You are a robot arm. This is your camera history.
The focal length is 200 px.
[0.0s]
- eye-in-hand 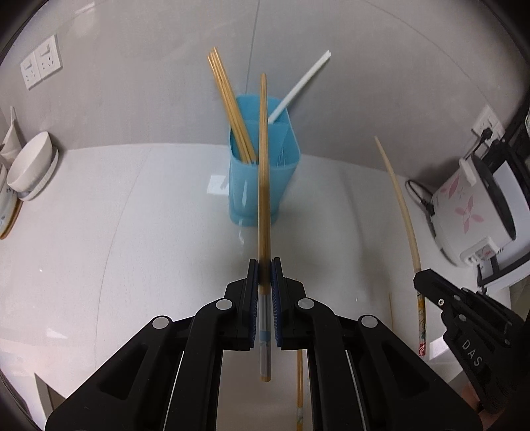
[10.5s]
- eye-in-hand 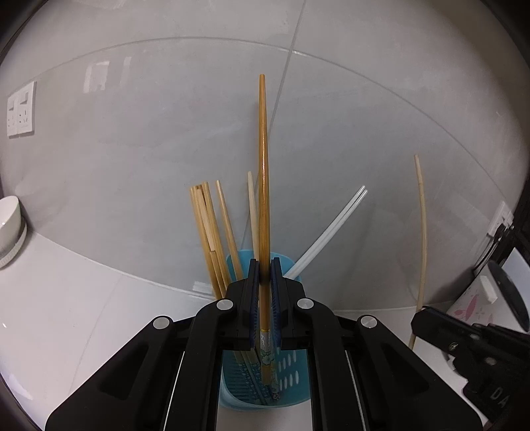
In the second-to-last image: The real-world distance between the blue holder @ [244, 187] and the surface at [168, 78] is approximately two hundred thirty-three millimetres.
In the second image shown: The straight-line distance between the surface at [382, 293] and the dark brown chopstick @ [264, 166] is three hundred twenty-two millimetres.
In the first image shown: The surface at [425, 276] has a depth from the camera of one hundred twenty-four millimetres.
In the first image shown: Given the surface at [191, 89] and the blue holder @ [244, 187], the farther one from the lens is the surface at [191, 89].
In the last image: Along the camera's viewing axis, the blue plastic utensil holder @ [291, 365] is one hundred fifty-nine millimetres out.
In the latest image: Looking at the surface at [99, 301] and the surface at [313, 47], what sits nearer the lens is the surface at [313, 47].
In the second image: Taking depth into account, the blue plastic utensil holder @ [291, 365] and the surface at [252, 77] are two hundred sixty-four millimetres apart.
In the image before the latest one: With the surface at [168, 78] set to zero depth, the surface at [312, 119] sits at seventy-nine millimetres.
